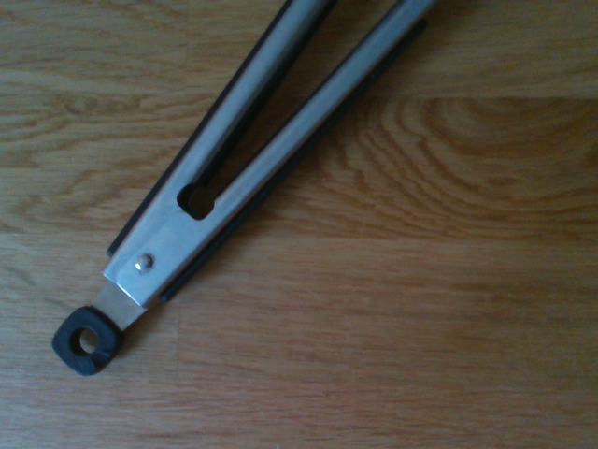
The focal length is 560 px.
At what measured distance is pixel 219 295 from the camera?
21.7cm

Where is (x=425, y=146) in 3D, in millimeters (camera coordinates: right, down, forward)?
(48, -28, 217)

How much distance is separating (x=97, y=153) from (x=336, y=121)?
94mm

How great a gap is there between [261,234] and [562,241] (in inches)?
4.48

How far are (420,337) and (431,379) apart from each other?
0.052 ft

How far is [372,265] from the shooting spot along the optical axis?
0.216m

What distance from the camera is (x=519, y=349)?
0.213 metres

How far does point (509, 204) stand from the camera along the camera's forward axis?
0.215 metres

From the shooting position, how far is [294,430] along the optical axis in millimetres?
213

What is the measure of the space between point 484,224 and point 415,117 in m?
0.048

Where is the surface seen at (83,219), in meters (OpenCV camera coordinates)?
(-0.084, 0.000, 0.221)

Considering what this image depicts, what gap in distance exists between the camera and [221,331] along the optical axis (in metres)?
0.217

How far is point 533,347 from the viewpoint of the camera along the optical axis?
21.3cm

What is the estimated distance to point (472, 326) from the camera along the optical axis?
0.701ft

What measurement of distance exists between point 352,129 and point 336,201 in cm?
2.8

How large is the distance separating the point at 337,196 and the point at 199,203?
5.3 cm

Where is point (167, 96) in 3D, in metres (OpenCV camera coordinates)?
(-0.052, -0.048, 0.222)

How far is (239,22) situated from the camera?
0.222 metres
